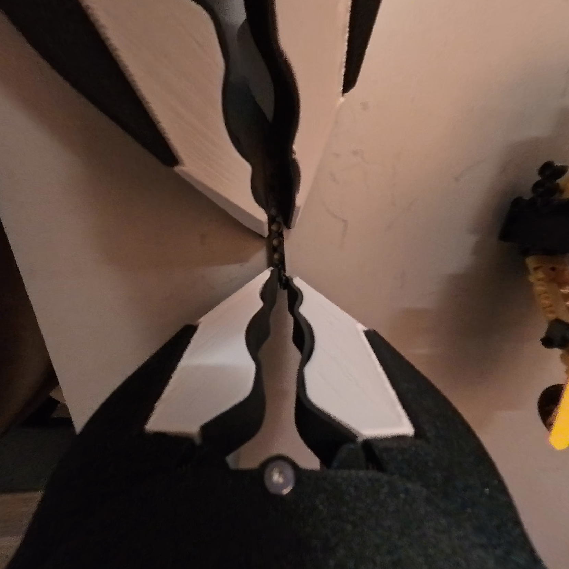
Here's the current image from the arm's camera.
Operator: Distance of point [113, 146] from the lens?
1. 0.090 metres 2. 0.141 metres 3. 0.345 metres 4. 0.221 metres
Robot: 2
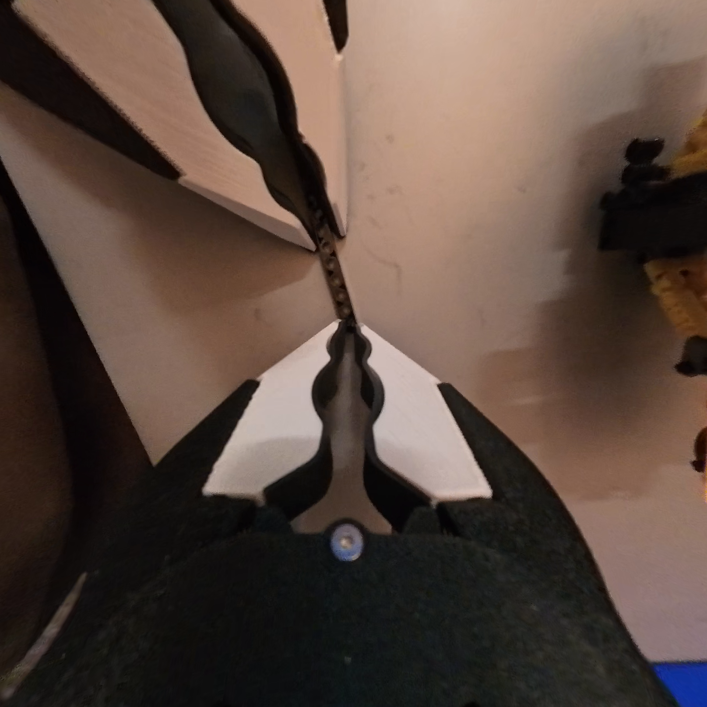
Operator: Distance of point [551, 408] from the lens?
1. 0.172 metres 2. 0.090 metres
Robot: 1
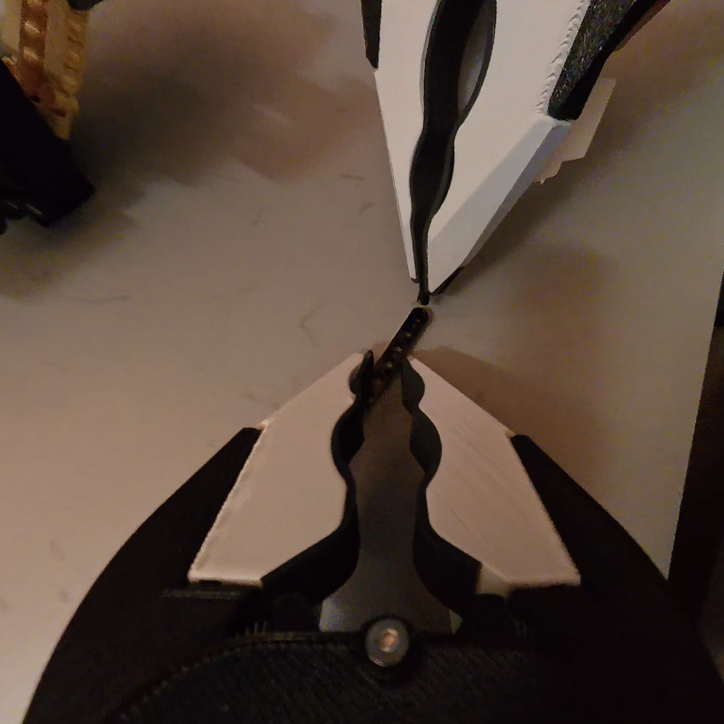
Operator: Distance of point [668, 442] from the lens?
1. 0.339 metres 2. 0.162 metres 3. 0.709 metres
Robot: 2
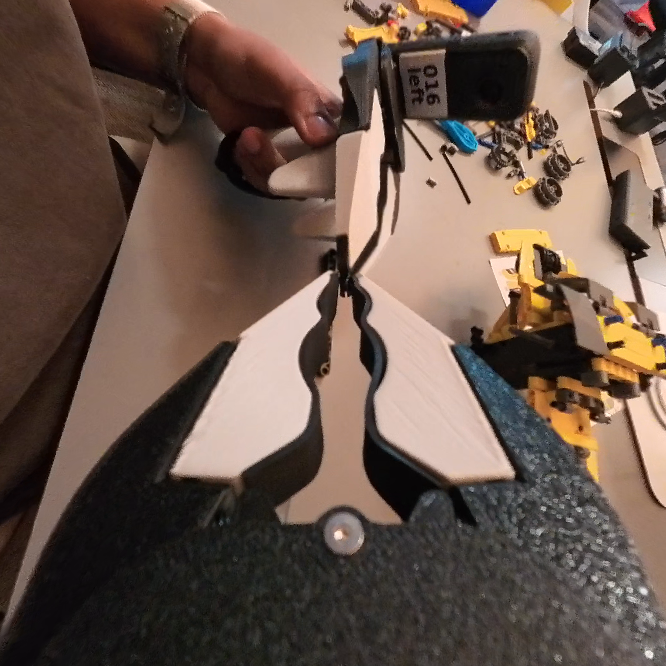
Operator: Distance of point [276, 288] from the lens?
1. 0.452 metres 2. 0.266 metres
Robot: 2
